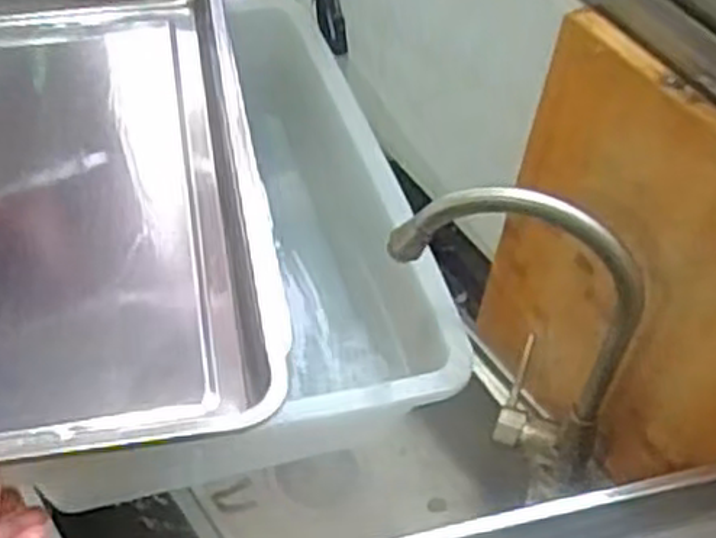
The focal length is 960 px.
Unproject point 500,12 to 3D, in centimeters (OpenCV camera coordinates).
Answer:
(10.6, -18.9, 72.6)

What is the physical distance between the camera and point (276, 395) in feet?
1.942

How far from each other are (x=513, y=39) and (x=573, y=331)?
250mm

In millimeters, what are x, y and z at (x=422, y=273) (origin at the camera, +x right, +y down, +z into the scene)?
(53, 4, 796)

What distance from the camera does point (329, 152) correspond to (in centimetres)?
93.3

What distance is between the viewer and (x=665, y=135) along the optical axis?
62.3 centimetres

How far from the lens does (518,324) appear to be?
0.869m

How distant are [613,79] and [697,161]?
77mm

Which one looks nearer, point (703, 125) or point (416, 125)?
point (703, 125)

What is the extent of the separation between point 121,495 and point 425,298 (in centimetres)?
31.2

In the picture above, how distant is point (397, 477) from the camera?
1.023 meters

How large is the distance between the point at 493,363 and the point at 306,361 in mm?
178

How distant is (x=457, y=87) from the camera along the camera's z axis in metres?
0.819

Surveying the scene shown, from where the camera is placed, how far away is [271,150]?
39.39 inches

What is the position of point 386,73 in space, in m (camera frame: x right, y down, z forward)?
(0.026, -0.180, 0.899)

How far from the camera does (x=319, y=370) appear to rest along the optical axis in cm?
89.9

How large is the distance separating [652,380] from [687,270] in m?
0.117

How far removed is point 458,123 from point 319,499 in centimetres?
42.9

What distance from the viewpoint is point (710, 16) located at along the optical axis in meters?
0.601
